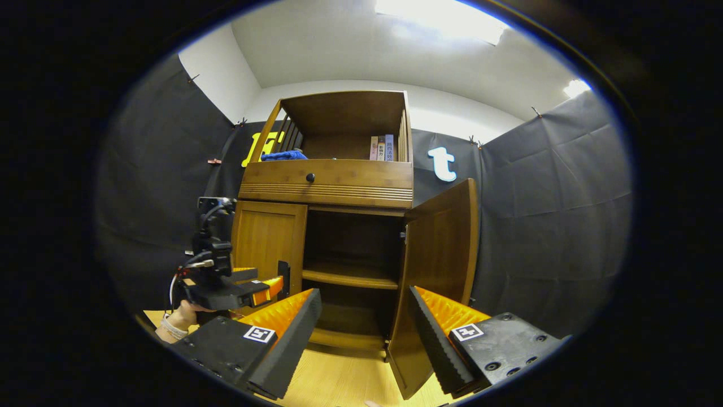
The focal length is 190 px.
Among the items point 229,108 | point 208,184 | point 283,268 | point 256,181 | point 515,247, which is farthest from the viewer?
point 229,108

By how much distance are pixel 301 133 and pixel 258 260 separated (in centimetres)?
87.0

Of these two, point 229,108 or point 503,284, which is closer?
point 503,284

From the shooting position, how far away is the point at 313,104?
0.736 metres

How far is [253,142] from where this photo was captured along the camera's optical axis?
1.053m

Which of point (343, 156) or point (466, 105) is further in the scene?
point (466, 105)

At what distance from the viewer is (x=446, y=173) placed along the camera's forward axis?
1012mm

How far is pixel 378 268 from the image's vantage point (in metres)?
0.661

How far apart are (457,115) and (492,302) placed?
187.6cm

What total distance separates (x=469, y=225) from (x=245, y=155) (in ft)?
4.360

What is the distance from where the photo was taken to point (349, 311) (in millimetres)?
728

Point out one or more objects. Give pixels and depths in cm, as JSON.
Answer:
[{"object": "blue cloth", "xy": [283, 155], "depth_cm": 58.7}, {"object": "cabinet", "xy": [333, 181], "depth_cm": 49.8}]

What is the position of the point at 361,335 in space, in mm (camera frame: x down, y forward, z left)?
(533, 513, 6)

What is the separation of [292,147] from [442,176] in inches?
35.39

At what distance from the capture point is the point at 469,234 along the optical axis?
16.8cm

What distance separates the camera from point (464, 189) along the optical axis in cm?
18.9

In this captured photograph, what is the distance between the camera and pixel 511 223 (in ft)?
2.457

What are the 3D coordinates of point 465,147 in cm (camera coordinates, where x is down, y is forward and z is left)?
(-49.6, 111.0, -74.8)
